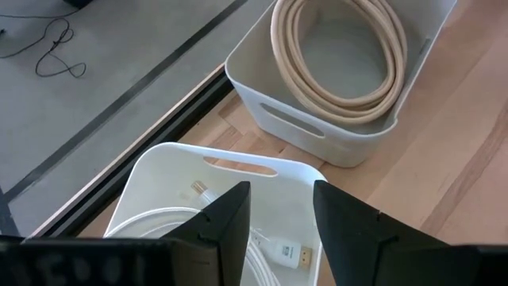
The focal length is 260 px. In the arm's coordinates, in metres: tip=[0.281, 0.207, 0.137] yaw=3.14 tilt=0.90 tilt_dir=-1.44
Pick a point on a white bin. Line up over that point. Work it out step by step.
White bin: at (159, 171)
Where the gripper would land: (293, 243)
Gap right in the image ≈ -0.098 m
Gap up in the image ≈ 0.046 m
Image right, in the arm's axes = (cos(yaw), sin(yaw)) = (cos(3.14), sin(3.14)) = (-1.000, 0.002)
Image up, in the arm's axes = (-sin(yaw), cos(yaw)) = (-0.002, -1.000)
Move = gap right × image right + gap up × image up = -0.098 × (-1.000, 0.002) + 0.046 × (-0.002, -1.000) = (0.098, -0.046) m
Target = tip + move = (0.281, 0.207) + (0.098, -0.046) = (0.379, 0.161) m
Length of the move = √(0.098² + (-0.046)²) = 0.108 m
Lined up to begin with (within 0.02 m)? 0.108 ≥ 0.02, so no
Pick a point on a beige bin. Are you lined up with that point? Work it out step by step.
Beige bin: at (318, 126)
Where the gripper would land: (293, 243)
Gap right in the image ≈ 0.026 m
Gap up in the image ≈ 0.069 m
Image right, in the arm's axes = (cos(yaw), sin(yaw)) = (cos(3.14), sin(3.14)) = (-1.000, 0.002)
Image up, in the arm's axes = (-sin(yaw), cos(yaw)) = (-0.002, -1.000)
Move = gap right × image right + gap up × image up = 0.026 × (-1.000, 0.002) + 0.069 × (-0.002, -1.000) = (-0.026, -0.069) m
Target = tip + move = (0.281, 0.207) + (-0.026, -0.069) = (0.255, 0.138) m
Length of the move = √((-0.026)² + (-0.069)²) = 0.074 m
Lined up (within 0.02 m)? 0.074 ≥ 0.02, so no
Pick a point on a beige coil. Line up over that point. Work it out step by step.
Beige coil: at (341, 55)
Where the gripper would land: (293, 243)
Gap right in the image ≈ 0.072 m
Gap up in the image ≈ 0.202 m
Image right, in the arm's axes = (cos(yaw), sin(yaw)) = (cos(3.14), sin(3.14)) = (-1.000, 0.002)
Image up, in the arm's axes = (-sin(yaw), cos(yaw)) = (-0.002, -1.000)
Move = gap right × image right + gap up × image up = 0.072 × (-1.000, 0.002) + 0.202 × (-0.002, -1.000) = (-0.072, -0.202) m
Target = tip + move = (0.281, 0.207) + (-0.072, -0.202) = (0.209, 0.005) m
Length of the move = √((-0.072)² + (-0.202)²) = 0.214 m
Lined up to begin with (within 0.02 m)? 0.214 ≥ 0.02, so no
